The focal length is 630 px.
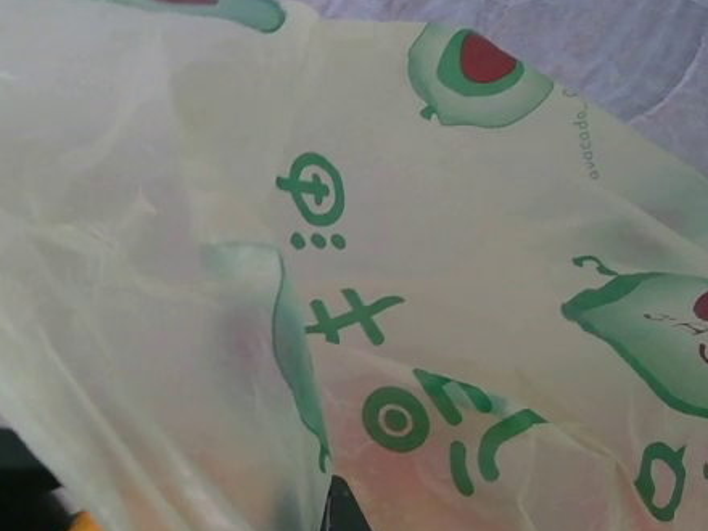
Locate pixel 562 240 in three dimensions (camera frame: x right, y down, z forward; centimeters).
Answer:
(8.8, -1.0, 27.7)

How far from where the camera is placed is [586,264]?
26.9cm

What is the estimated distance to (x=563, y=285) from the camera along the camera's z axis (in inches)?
10.63

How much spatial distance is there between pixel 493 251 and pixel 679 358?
3.41 inches

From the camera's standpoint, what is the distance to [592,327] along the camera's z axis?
0.257m

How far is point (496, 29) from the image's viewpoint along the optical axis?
0.332m

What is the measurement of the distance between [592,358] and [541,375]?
0.81 inches

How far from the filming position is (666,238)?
255 millimetres

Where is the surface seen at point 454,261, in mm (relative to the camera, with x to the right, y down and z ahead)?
(46, -2, 295)

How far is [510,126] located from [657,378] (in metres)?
0.132

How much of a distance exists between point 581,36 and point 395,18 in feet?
0.371

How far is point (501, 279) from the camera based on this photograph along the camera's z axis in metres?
0.283

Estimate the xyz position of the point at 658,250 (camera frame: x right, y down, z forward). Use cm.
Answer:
(11.8, -0.6, 25.5)

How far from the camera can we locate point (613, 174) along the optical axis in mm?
274

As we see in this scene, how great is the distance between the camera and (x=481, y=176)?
30.3 cm

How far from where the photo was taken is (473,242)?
0.965ft

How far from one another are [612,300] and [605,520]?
8.5 cm
